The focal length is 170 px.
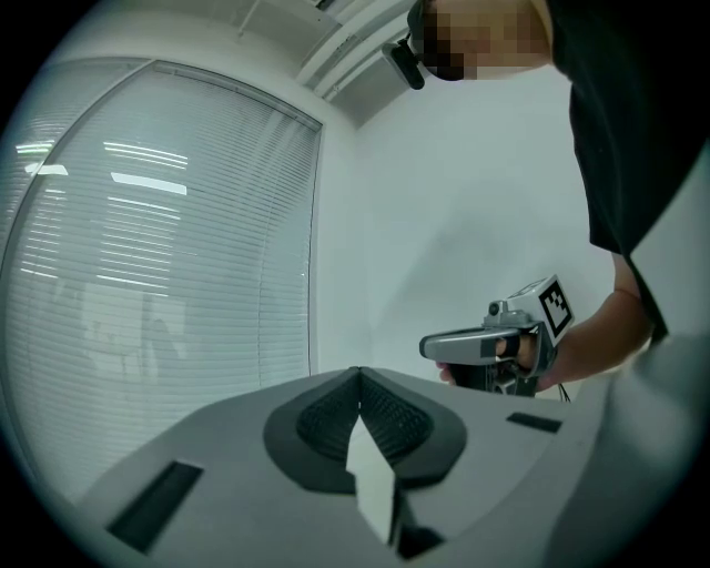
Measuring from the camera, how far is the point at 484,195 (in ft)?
1.460

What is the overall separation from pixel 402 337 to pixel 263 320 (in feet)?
1.634

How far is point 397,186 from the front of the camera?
72.2cm

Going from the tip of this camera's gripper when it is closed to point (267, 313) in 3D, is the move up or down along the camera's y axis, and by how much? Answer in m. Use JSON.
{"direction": "down", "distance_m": 0.033}

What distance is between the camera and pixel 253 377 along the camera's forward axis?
1.310ft

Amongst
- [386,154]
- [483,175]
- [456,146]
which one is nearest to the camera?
[483,175]

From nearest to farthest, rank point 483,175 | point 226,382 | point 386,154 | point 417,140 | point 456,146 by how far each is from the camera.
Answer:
point 226,382, point 483,175, point 456,146, point 417,140, point 386,154

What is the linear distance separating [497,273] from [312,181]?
2.649 feet

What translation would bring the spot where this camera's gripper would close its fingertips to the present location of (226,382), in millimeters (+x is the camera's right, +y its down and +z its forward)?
(-353, 209, 235)

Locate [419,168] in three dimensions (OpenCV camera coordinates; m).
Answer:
(0.294, -0.534, 0.642)

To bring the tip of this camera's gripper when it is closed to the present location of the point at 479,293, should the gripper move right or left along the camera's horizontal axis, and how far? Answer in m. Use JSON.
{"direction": "right", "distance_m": 0.378}

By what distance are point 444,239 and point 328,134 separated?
3.040 ft

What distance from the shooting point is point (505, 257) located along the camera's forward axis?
0.396m

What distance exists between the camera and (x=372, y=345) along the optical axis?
707 millimetres

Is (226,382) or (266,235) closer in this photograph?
(226,382)

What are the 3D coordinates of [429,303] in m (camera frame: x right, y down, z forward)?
(0.268, 0.067, 0.567)

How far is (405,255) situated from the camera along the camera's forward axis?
0.660 metres

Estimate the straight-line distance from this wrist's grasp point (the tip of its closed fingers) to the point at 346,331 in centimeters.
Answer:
53.4

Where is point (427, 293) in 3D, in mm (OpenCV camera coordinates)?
(263, 31, 577)

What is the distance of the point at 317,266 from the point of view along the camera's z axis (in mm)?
595

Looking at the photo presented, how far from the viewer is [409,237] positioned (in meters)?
0.655

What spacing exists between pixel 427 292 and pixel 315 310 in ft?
1.320

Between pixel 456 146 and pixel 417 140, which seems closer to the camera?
pixel 456 146

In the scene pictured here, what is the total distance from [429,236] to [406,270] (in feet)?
0.519

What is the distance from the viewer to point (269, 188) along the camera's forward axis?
20.69 inches

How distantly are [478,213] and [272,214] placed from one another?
0.707 metres
